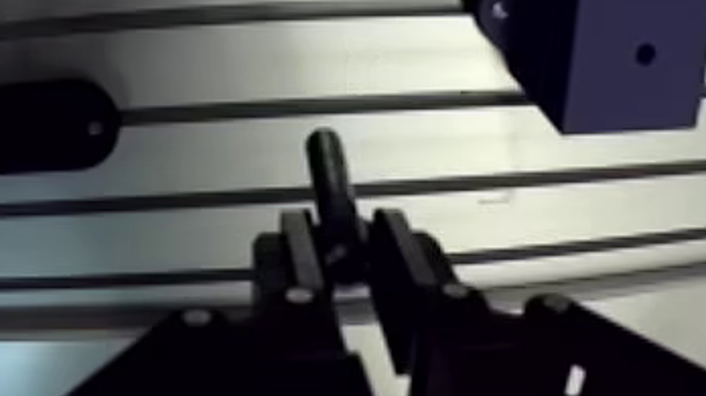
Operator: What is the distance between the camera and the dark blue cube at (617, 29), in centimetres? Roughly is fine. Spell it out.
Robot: thirty-one centimetres
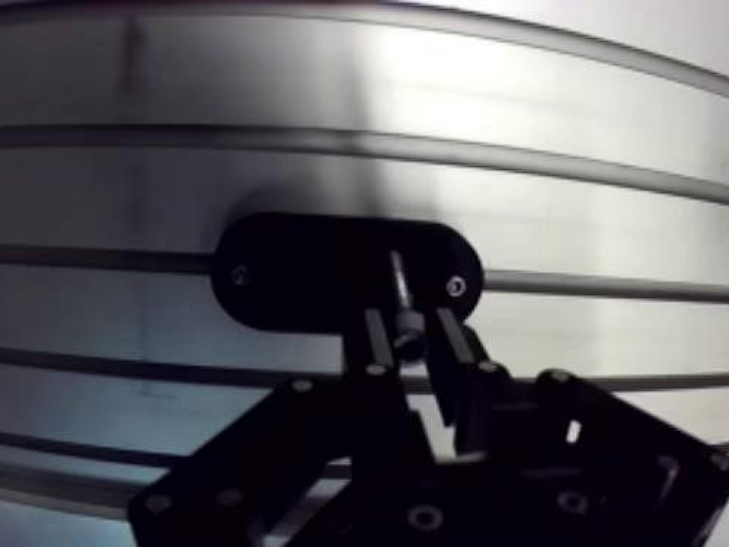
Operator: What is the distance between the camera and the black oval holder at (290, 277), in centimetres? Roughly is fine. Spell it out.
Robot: twenty centimetres
